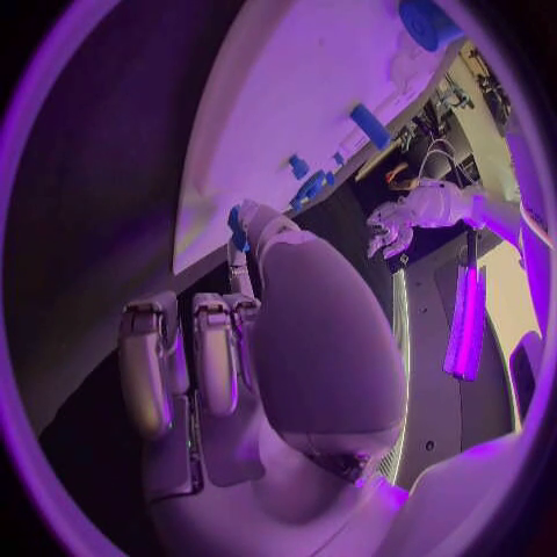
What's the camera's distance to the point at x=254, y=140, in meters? 0.069 meters
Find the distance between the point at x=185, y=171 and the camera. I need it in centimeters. 7.1 centimeters
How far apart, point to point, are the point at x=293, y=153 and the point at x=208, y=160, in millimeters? 74 millimeters
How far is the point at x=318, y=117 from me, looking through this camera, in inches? 3.3 inches
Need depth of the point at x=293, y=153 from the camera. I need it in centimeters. 11.0 centimeters
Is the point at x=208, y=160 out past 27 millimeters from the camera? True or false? true
